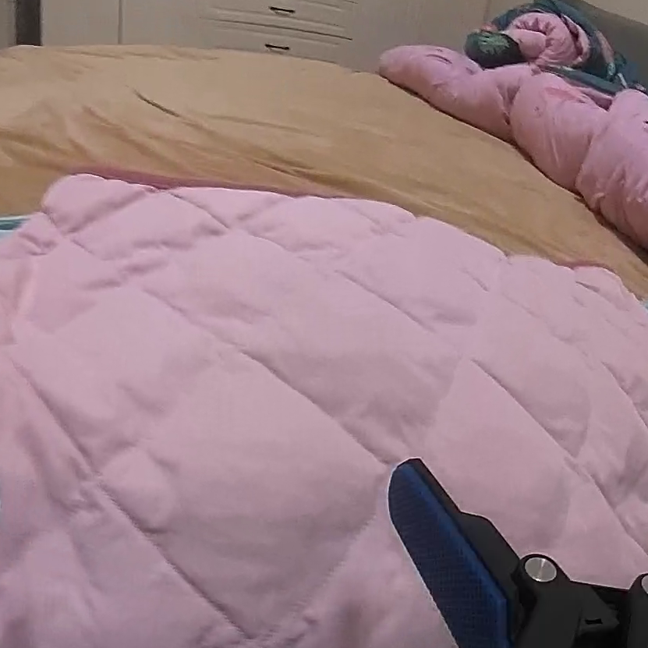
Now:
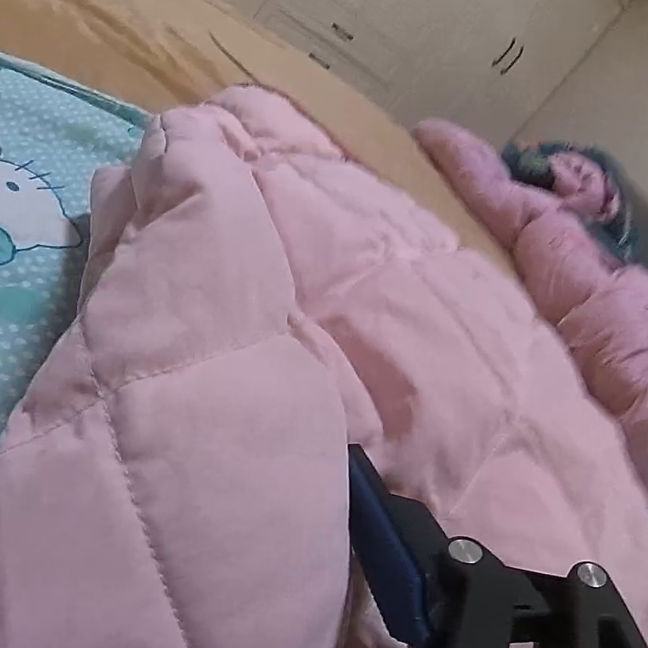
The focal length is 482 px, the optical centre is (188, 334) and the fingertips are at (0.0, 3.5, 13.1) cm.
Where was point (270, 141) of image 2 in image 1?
[68, 223]
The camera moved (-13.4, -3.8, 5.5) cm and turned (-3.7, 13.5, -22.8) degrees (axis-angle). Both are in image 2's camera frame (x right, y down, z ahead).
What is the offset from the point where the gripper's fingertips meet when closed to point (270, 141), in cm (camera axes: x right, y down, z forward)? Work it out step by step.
In image 1: (68, 223)
Lens distortion: large, but it has little effect on this depth
Corrected for the turn = (68, 223) rotated by (3.7, -13.5, 22.8) degrees = (3, 114)
Shift in x = 3 - 270 = -267 px
Pixels from centre = 3 - 188 = -185 px
Depth = (focal length * move right - pixels from centre * move ahead) / shift = (482 * (-13.4) - (-185) * 5.5) / (-267) = (-6458.8 - (-1017.5)) / (-267) = -5441.3 / (-267) = 20.4 cm
Right of the camera ≈ 3.7 cm
Down from the camera ≈ -8.8 cm
From the fingertips = (right, down, depth) - fingertips = (3.7, -8.8, 20.4) - (0.0, 3.5, 13.1) = (3.7, -12.3, 7.3) cm
Would the fingertips close on that exact spot? no
